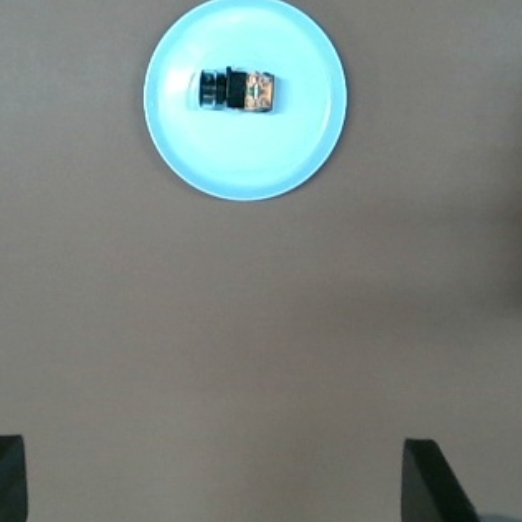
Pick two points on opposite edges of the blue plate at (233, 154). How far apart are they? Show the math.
Physical size ≈ 18.6 cm
Edges: (144, 98), (346, 98)
Size in pixels = 346 − 144 = 202 px
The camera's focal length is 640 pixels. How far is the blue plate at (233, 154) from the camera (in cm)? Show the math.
Depth = focal length × physical size ÷ size in pixels = 640 × 18.6 ÷ 202 = 58.9 cm
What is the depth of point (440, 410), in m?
0.654
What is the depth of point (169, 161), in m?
0.598
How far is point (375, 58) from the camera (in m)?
0.598
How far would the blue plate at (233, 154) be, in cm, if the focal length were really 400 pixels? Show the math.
Depth = focal length × physical size ÷ size in pixels = 400 × 18.6 ÷ 202 = 36.8 cm
